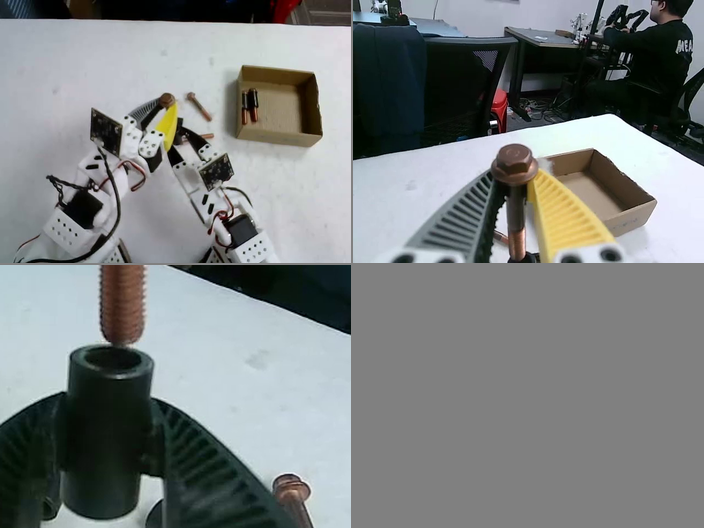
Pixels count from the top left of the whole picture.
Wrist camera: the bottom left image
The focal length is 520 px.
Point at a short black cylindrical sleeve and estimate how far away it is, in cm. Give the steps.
Pixel: (107, 416)
Edge pixels: (65, 431), (147, 434)
Span in pixels = sqrt((147 - 65)^2 + (434 - 431)^2) = 82 px
True span ≈ 1.9 cm
Depth = focal length * true span / span in pixels = 520 * 1.9 / 82 = 12.0 cm
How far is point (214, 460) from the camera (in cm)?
10.4
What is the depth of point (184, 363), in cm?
37.0
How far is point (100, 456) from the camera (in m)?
0.12
